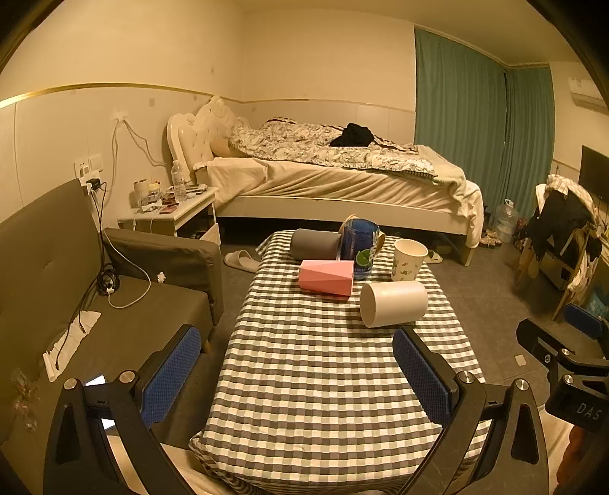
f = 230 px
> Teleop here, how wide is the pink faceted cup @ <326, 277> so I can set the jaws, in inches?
2.3
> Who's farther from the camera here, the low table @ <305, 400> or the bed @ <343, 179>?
bed
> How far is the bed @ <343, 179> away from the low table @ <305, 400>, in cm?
123.6
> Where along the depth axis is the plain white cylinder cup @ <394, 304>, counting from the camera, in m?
0.325
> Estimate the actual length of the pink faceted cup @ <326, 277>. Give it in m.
0.098
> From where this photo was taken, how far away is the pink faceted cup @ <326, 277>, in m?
0.400
